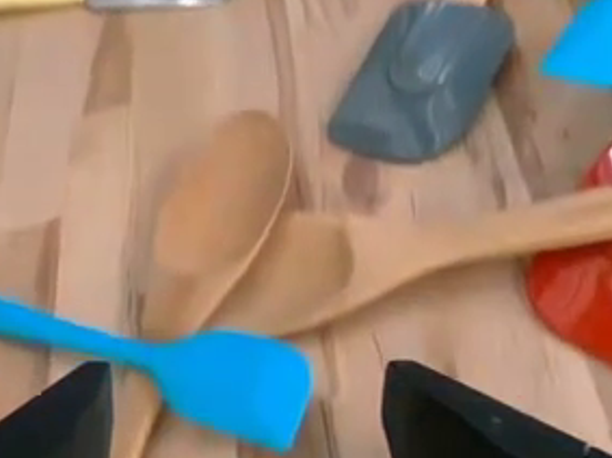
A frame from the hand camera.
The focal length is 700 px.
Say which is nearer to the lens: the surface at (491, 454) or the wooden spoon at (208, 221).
surface at (491, 454)
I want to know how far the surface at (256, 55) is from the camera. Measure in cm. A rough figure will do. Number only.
39
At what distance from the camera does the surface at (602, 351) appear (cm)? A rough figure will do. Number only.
27
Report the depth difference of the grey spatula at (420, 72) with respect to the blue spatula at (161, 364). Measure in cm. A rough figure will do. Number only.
6
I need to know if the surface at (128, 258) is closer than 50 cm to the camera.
yes
